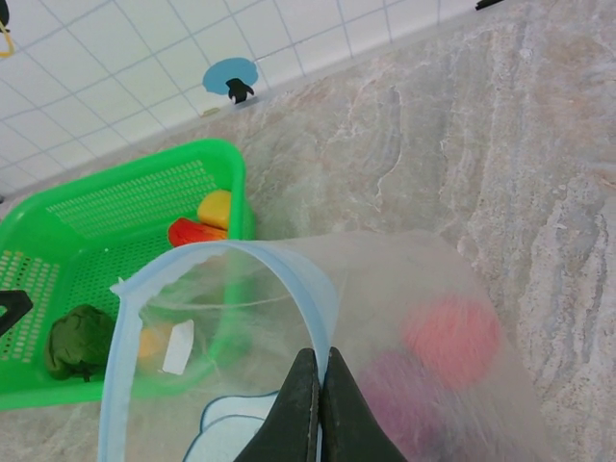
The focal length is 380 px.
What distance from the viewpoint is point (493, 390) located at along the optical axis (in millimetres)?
285

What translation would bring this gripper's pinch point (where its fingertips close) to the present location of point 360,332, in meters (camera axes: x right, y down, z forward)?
(0.040, 0.051, 0.226)

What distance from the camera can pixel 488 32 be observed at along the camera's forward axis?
18.80 inches

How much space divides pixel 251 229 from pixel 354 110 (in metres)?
0.213

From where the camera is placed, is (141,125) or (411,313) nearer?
(411,313)

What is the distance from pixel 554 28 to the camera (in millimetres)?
443

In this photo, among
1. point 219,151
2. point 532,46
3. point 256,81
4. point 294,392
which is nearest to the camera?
point 294,392

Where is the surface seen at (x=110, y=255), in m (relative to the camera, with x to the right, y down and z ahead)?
(-0.284, 0.034, 0.528)

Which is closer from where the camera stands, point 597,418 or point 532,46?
point 597,418

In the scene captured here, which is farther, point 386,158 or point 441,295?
point 386,158

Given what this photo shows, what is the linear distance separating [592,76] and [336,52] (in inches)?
12.96

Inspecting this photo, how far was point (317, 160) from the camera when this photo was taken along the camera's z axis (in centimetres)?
48.0

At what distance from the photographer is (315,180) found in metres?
0.466

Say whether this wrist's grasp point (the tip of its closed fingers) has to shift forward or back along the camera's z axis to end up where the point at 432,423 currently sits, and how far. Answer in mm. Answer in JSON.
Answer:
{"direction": "forward", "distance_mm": 185}

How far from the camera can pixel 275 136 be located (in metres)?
0.527

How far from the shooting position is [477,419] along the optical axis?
0.277 m

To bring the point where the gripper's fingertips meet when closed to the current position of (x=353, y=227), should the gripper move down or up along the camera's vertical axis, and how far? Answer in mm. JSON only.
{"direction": "up", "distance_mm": 39}

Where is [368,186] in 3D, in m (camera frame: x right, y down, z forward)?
(0.065, -0.052, 0.434)

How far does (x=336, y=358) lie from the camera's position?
8.4 cm

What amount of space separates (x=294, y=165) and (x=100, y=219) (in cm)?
27.3

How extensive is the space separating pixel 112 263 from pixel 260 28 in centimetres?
38.8

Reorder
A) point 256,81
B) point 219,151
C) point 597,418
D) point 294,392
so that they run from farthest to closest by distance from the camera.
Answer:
point 256,81 → point 219,151 → point 597,418 → point 294,392

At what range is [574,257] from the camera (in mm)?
324

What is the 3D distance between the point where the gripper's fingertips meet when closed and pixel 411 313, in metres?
0.242

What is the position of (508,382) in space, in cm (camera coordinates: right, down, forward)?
(15.2, 11.7, 28.8)

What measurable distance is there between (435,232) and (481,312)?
3.73 inches

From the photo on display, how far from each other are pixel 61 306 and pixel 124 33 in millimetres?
386
